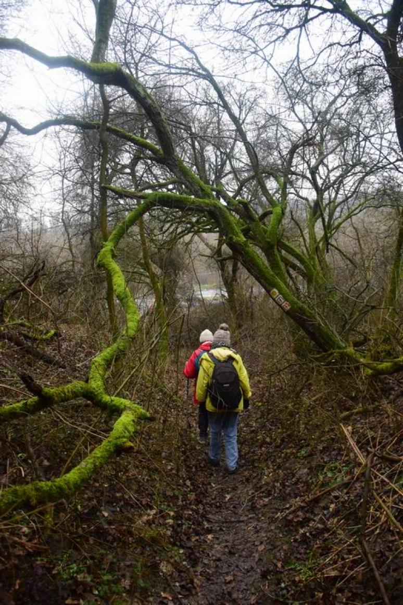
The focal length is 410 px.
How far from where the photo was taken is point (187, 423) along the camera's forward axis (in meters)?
7.60

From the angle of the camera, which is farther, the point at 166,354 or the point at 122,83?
the point at 166,354

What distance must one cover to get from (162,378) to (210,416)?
101cm

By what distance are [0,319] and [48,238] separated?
8.13m

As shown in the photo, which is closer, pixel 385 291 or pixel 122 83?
pixel 122 83

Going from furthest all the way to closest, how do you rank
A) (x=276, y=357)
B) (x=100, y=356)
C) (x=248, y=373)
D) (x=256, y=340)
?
(x=256, y=340) > (x=248, y=373) > (x=276, y=357) > (x=100, y=356)

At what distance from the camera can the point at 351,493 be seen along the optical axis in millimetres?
4227

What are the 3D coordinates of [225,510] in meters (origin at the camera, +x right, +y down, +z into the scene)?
(0.31, 2.70, 5.27)

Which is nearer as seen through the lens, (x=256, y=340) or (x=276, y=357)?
(x=276, y=357)

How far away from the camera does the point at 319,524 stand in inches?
164

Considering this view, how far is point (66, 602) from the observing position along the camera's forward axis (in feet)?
9.87

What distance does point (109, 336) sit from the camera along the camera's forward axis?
624 cm

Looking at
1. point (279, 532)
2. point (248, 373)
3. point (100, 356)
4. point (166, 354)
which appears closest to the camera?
point (100, 356)

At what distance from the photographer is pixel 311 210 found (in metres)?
11.3

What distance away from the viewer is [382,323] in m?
6.94

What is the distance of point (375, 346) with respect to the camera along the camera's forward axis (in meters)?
6.29

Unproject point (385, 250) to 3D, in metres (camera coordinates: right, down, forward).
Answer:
(5.06, -1.42, 11.19)

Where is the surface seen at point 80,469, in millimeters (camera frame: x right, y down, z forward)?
(-744, 1025, 2496)

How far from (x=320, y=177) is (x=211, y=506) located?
1010cm

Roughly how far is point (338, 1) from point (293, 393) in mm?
6453

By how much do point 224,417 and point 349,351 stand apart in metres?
2.18

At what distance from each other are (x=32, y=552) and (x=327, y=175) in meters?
11.5

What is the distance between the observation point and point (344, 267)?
13922 mm
